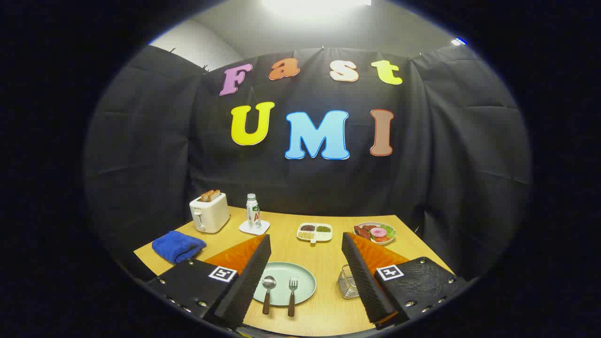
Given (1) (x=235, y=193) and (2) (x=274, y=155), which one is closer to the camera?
(2) (x=274, y=155)

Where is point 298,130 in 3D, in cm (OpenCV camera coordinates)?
(-3.3, -29.9, 85.9)

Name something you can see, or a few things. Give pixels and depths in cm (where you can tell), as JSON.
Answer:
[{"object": "divided dish", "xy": [314, 232], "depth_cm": 65.0}, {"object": "wire cutlery holder", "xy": [347, 281]}, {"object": "table", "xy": [324, 255], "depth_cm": 49.0}, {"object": "blue cloth", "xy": [178, 246]}, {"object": "pale green plate", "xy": [300, 277], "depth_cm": 35.9}, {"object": "fork", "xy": [292, 295]}]

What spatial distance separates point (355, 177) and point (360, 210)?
0.230 m

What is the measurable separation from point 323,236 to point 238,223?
0.445 m

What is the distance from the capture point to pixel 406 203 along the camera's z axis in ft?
2.620

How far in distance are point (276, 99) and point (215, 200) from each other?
77.9 centimetres

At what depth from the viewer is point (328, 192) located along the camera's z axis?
0.867 metres

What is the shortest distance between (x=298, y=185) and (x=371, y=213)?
481 millimetres

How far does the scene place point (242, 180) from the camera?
95.7cm

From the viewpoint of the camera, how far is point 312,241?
0.566 metres

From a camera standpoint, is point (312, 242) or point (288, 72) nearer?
point (312, 242)

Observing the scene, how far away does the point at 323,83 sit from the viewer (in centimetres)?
81.1

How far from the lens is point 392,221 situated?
728mm

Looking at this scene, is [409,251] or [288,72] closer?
[409,251]

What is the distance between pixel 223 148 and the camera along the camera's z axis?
0.965 m

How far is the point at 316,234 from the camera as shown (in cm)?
63.0

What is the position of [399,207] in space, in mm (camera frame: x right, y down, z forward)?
(594, 229, 809)
